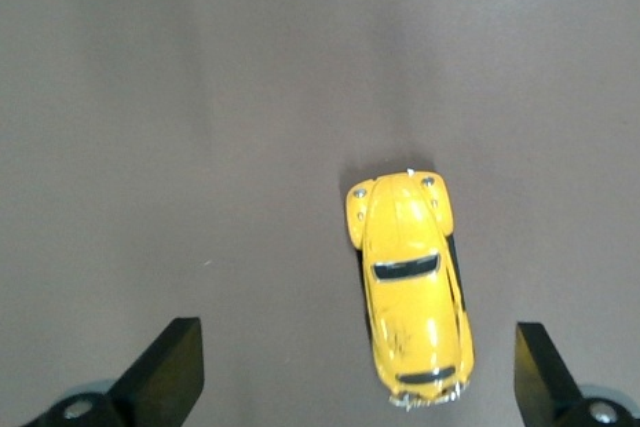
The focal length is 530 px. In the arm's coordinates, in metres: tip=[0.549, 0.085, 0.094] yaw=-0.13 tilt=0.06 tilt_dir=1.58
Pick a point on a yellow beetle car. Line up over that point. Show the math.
Yellow beetle car: at (399, 215)
Where the gripper would land: (373, 271)
Gap right in the picture ≈ 0.011 m
Gap up in the picture ≈ 0.023 m
Picture right, in the arm's axes = (cos(yaw), sin(yaw)) = (cos(-0.13), sin(-0.13)) = (0.992, -0.130)
Picture up, in the arm's axes = (-sin(yaw), cos(yaw)) = (0.130, 0.992)
Move = gap right * picture right + gap up * picture up = 0.011 * (0.992, -0.130) + 0.023 * (0.130, 0.992) = (0.014, 0.021) m
Goal = tip + move = (0.549, 0.085) + (0.014, 0.021) = (0.563, 0.106) m
Distance to move = sqrt(0.014^2 + 0.021^2) = 0.025 m
Lined up to begin with (within 0.02 m)? 0.025 >= 0.02, so no
